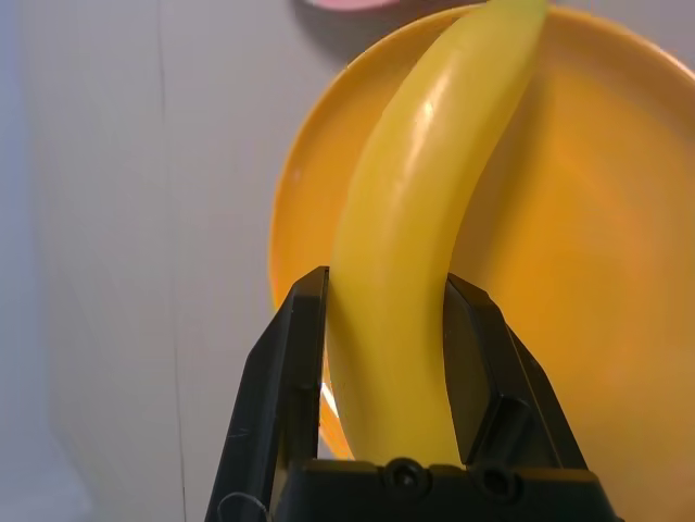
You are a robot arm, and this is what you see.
Q1. Estimate depth: the spot at (x=287, y=389). Give it in metres. Tell me briefly.
A1. Roughly 0.081 m.

Q2. Estimate the distance between the camera and the banana seen at (x=402, y=240). Give it in metres. Tell me briefly.
A2. Estimated at 0.115 m.

Q3. how far is it the spot at (x=426, y=189) to the banana seen at (x=402, y=240)
Give it in metres. Tell me briefly.
A3. My estimate is 0.015 m.

Q4. Find the distance between the spot at (x=690, y=176) and the camera. Give it in metres. Tell me briefly.
A4. The depth is 0.120 m.

Q5. Is the camera more than 0.052 m away from the spot at (x=431, y=250)?
A5. Yes.

Q6. Does the spot at (x=426, y=189) lie beyond 0.3 m of the camera?
A6. No.

Q7. Where along the depth axis is the spot at (x=411, y=387), counting from the camera? Give it in metres. Tell me briefly.
A7. Close to 0.117 m.

Q8. How far is the spot at (x=489, y=136) from where the picture was taken? Give it in metres. Tell me briefly.
A8. Roughly 0.121 m.

